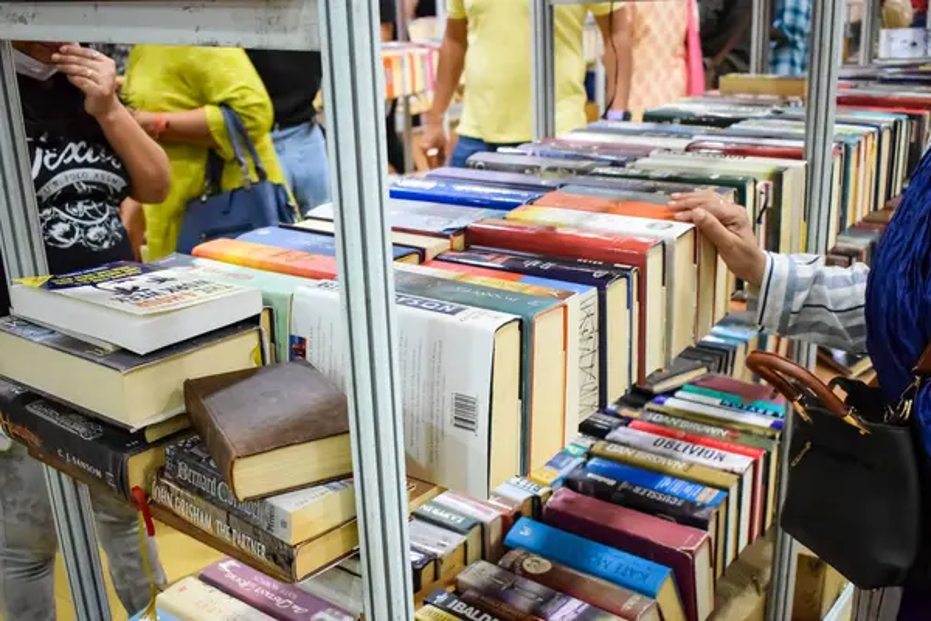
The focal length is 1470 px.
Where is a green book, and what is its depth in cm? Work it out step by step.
Position in the image: (532, 353)
Opposite edges: (415, 266), (564, 443)
Span in pixels = sqrt((564 - 415)^2 + (443 - 266)^2) = 231 px
True span ≈ 21.7 cm
Depth = focal length * true span / span in pixels = 1470 * 21.7 / 231 = 138.1 cm
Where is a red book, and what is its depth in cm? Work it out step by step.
Position in the image: (590, 252)
Opposite edges: (475, 222), (664, 298)
Span in pixels = sqrt((664 - 475)^2 + (298 - 222)^2) = 204 px
True span ≈ 21.6 cm
Depth = focal length * true span / span in pixels = 1470 * 21.6 / 204 = 155.6 cm
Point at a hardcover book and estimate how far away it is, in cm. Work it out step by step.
Position in the image: (134, 305)
Opposite edges: (10, 298), (261, 308)
Span in pixels = sqrt((261 - 10)^2 + (308 - 298)^2) = 251 px
True span ≈ 23.3 cm
Depth = focal length * true span / span in pixels = 1470 * 23.3 / 251 = 136.5 cm
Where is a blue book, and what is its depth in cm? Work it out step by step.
Position in the image: (314, 242)
Opposite edges: (241, 235), (419, 255)
Span in pixels = sqrt((419 - 241)^2 + (255 - 235)^2) = 179 px
True span ≈ 19.4 cm
Depth = focal length * true span / span in pixels = 1470 * 19.4 / 179 = 159.3 cm
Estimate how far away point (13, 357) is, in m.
1.415
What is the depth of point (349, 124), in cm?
117.1
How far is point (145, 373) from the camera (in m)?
1.310
